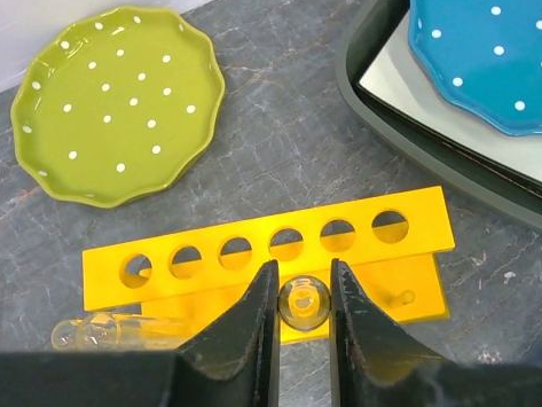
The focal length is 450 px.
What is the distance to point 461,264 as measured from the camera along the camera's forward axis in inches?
13.11

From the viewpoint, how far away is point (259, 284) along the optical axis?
120 mm

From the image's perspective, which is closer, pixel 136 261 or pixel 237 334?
pixel 237 334

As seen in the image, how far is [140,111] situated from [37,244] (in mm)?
147

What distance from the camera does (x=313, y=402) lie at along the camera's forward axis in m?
0.325

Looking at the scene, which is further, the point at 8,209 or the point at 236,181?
the point at 8,209

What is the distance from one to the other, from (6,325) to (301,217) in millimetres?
283

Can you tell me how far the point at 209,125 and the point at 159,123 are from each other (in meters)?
0.047

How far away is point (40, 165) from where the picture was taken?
16.28 inches

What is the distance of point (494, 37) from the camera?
0.328m

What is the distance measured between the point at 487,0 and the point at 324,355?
0.300 metres

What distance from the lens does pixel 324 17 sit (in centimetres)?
42.3

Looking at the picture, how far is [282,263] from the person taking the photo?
0.878 feet

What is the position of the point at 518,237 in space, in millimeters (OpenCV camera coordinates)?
(192, 26, 330)

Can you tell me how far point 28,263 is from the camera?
405 millimetres

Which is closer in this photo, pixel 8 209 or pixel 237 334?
pixel 237 334

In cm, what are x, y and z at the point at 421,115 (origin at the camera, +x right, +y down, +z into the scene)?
(11.7, -6.9, 34.2)
